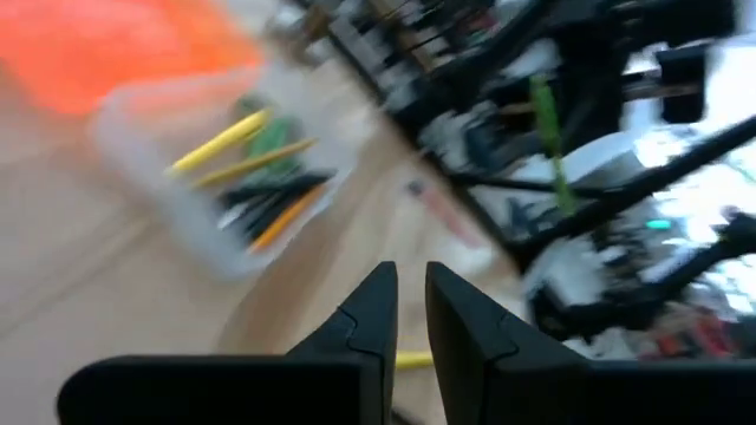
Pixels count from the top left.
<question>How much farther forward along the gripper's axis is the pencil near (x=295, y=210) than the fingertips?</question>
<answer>20.0 cm.</answer>
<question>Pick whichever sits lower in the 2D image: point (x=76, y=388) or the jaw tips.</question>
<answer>Point (x=76, y=388).</answer>
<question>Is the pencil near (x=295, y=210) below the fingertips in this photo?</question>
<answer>No.</answer>
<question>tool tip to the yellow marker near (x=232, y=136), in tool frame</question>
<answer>12.9 cm to the left; 1.1 cm up; 21.0 cm forward.</answer>
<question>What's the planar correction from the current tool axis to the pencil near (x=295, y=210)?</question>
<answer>8.0 cm to the left; 4.8 cm down.</answer>
